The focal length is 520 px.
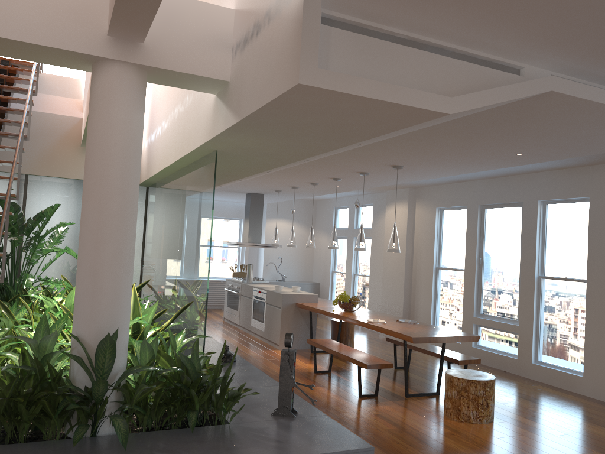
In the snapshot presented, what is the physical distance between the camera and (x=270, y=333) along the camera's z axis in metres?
8.12

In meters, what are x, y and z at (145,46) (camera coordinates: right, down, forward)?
(-0.96, -1.09, 3.18)

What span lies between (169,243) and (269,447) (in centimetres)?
314

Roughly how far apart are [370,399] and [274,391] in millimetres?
1616

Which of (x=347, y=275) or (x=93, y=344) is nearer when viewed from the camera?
(x=93, y=344)

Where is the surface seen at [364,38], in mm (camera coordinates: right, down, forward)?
(319, -966, 2681)

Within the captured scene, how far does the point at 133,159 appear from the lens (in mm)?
3196

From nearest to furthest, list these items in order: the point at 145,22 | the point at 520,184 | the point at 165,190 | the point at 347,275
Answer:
the point at 145,22, the point at 165,190, the point at 520,184, the point at 347,275

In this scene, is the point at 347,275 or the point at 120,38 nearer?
the point at 120,38

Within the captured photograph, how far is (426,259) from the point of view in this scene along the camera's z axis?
8.90 meters

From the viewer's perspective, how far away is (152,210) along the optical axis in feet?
22.5

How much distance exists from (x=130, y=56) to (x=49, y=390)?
200cm

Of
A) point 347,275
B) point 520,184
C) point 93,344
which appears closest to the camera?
point 93,344

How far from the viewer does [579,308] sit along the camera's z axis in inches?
249

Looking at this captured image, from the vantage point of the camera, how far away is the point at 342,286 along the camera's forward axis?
38.1ft

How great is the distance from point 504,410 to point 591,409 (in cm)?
101

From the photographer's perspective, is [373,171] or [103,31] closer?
[103,31]

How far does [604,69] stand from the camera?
3.17 metres

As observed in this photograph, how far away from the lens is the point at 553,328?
6.64 metres

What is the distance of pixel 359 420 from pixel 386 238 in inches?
212

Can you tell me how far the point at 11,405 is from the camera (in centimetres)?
290

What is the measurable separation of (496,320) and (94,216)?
6.10 meters

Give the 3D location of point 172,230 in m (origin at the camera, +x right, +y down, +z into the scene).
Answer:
(-1.39, 0.04, 5.57)
